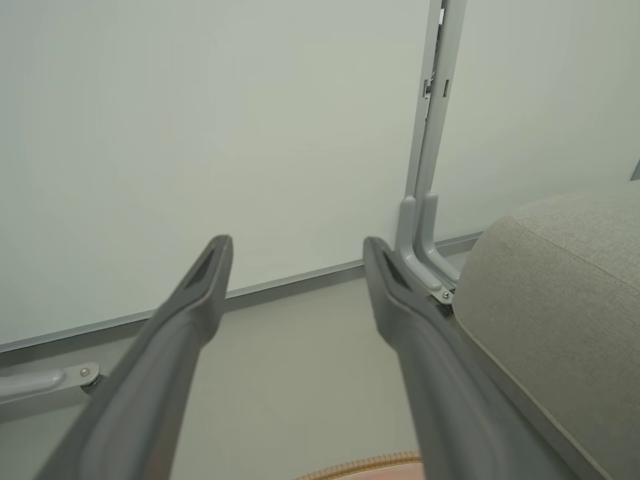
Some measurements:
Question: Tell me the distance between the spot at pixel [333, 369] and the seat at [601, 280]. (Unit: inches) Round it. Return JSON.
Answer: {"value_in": 18}

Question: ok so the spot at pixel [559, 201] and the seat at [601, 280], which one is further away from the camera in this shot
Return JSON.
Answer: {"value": "spot at pixel [559, 201]"}

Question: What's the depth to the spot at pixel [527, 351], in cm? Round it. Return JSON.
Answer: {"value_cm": 49}

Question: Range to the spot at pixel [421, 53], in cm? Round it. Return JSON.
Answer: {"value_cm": 65}

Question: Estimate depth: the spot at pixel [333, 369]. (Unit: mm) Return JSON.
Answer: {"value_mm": 658}

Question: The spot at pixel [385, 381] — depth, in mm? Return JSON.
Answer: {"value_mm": 641}

